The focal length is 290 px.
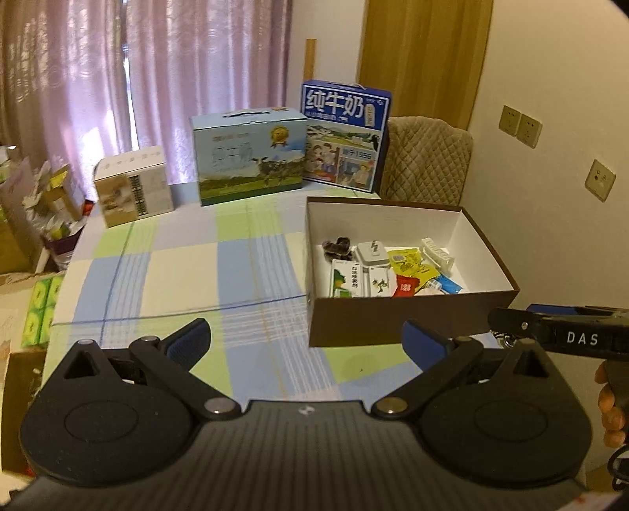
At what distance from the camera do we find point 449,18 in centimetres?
63.2

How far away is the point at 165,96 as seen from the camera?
1.27 meters

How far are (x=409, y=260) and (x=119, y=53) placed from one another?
62.01 inches

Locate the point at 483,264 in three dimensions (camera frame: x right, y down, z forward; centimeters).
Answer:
(34.5, 2.7, 49.8)

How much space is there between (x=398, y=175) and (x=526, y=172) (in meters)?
0.45

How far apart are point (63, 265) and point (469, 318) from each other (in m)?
1.41

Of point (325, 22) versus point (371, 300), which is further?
point (325, 22)

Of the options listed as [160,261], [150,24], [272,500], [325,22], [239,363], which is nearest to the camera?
[272,500]

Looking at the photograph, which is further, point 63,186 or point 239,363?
point 63,186

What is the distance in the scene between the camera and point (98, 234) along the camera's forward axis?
0.58 meters

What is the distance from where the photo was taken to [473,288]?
52.6cm

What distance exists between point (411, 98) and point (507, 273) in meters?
0.65

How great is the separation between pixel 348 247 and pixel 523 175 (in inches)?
27.76

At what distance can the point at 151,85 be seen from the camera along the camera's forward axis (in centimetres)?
119.9

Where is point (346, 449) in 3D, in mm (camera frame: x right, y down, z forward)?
(8, 38, 47)

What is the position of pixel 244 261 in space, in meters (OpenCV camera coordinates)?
(-0.122, 0.022, 0.573)

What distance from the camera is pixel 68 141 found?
3.848ft

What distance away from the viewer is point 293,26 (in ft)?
3.77

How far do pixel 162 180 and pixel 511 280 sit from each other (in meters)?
0.74

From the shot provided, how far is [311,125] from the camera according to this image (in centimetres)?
72.7

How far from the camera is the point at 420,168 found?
0.91 metres

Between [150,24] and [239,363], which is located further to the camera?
[150,24]

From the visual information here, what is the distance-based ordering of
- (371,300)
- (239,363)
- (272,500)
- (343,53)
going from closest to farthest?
(272,500), (371,300), (239,363), (343,53)
